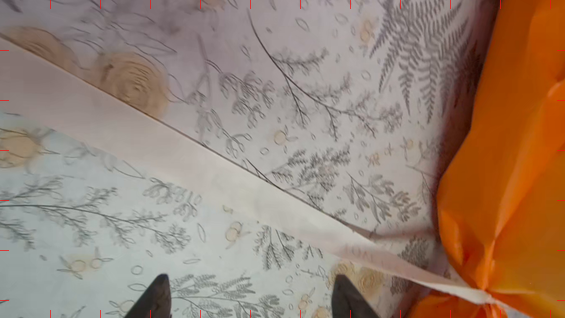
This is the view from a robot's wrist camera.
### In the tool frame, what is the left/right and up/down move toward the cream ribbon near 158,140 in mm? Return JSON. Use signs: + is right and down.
{"right_mm": -51, "down_mm": -11}

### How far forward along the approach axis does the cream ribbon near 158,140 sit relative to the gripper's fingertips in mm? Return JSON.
{"result_mm": 77}

